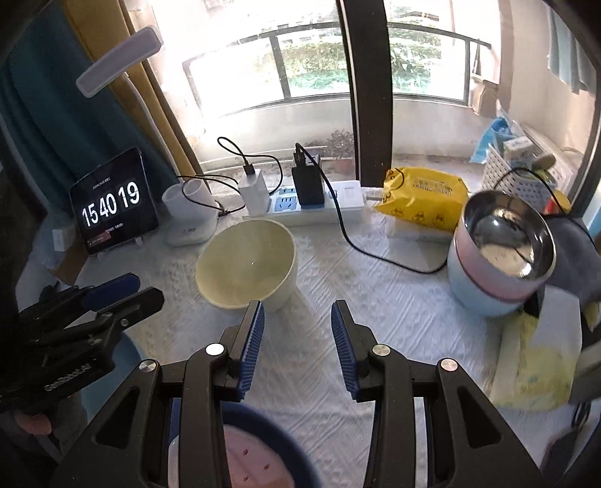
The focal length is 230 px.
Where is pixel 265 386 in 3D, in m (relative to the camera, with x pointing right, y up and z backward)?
(-0.033, -0.149, -0.211)

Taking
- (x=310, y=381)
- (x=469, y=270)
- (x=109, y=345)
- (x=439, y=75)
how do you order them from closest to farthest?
(x=109, y=345) → (x=469, y=270) → (x=310, y=381) → (x=439, y=75)

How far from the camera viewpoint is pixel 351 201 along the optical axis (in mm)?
327

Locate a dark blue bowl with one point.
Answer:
(263, 423)

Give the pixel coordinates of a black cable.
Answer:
[375, 256]

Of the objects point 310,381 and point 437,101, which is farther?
point 437,101

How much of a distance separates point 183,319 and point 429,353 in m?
0.308

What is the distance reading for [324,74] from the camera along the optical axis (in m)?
1.380

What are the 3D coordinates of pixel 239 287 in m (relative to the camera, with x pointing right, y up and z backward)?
(-0.074, -0.055, -0.289)

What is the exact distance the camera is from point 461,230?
0.178 m

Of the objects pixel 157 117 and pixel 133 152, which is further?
pixel 133 152

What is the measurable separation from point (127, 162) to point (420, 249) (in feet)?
1.739

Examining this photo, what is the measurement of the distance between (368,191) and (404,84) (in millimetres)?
1686

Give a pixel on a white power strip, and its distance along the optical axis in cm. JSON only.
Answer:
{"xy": [324, 210], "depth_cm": 32.8}

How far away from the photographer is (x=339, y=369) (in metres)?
0.209

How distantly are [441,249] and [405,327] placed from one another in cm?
12.3

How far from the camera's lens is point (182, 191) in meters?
0.345

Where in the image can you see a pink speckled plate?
(252, 461)

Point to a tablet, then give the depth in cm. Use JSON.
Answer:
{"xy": [112, 206], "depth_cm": 36.6}

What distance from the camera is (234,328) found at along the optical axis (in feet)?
0.307

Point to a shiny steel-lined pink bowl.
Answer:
(507, 240)

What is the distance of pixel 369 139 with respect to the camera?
38.4 cm

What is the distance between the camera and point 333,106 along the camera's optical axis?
150.3 centimetres
